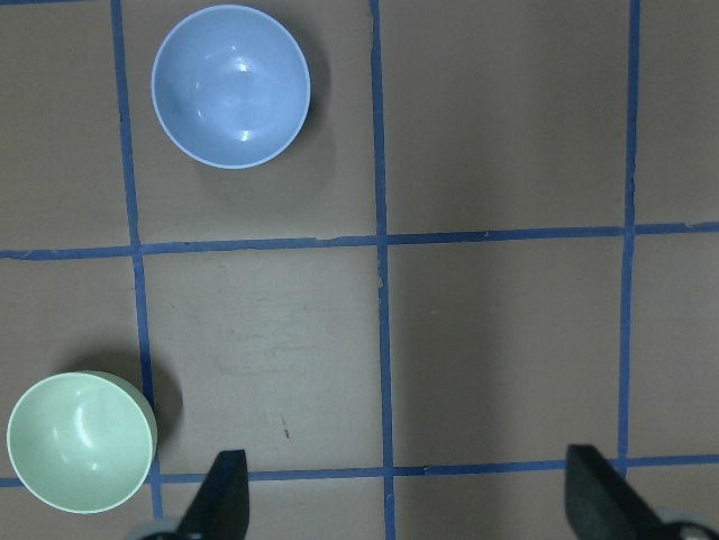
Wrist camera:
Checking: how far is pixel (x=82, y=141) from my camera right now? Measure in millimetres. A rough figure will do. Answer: About 502 mm
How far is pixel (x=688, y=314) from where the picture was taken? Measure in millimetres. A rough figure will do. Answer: About 518 mm
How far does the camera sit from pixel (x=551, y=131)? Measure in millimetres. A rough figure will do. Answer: About 498 mm
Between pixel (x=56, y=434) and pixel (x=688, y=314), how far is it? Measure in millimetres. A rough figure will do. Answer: About 639 mm
